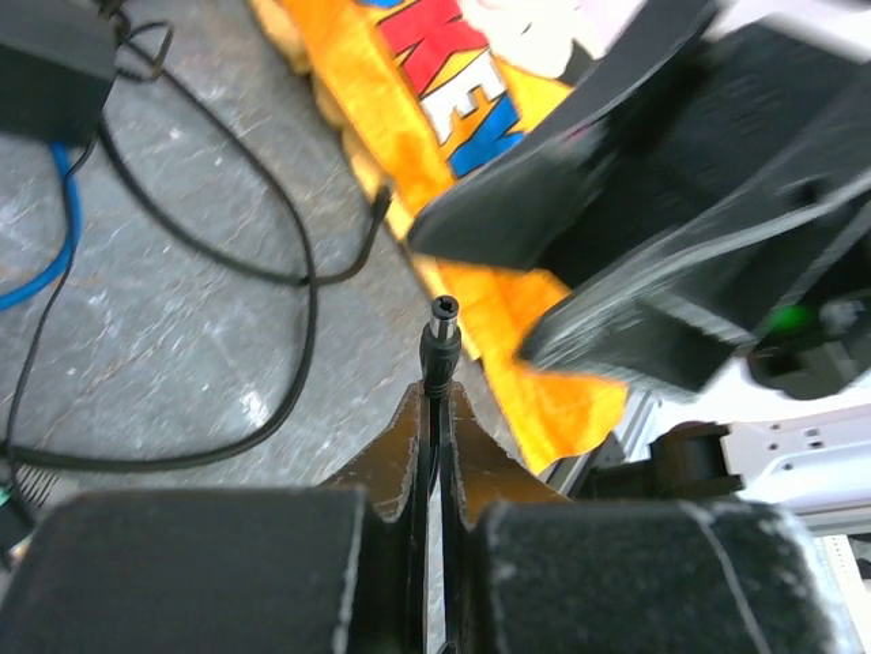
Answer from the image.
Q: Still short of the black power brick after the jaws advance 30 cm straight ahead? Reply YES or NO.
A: NO
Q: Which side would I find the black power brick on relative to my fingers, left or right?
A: left
